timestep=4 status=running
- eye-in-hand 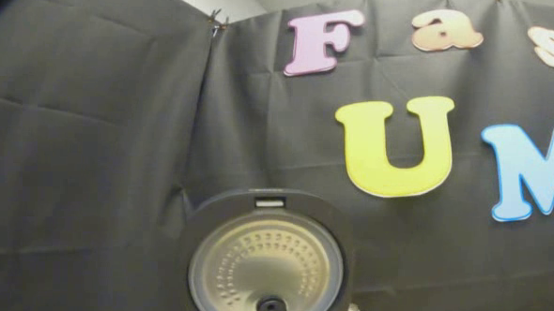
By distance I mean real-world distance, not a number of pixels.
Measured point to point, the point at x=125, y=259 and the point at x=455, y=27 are 1.338m apart.
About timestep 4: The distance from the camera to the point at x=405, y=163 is 0.786m.
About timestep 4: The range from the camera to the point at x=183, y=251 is 0.340m.
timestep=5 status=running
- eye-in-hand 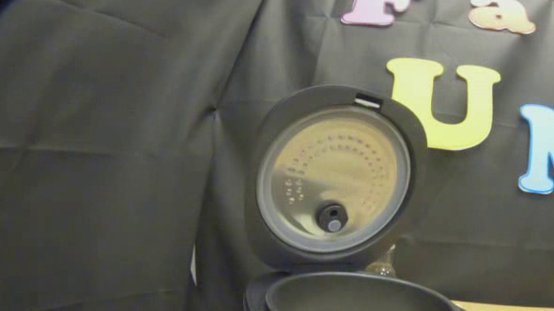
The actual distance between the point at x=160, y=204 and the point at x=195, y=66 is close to 0.483m.
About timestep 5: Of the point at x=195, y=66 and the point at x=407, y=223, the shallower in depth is the point at x=407, y=223.
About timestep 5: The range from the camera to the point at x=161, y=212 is 0.776m.
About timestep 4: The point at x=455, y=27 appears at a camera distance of 0.852m.
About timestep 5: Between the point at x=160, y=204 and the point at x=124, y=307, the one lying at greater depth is the point at x=160, y=204.
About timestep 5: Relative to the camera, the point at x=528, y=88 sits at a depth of 0.682m.
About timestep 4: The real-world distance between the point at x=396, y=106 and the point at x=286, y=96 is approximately 0.369m.
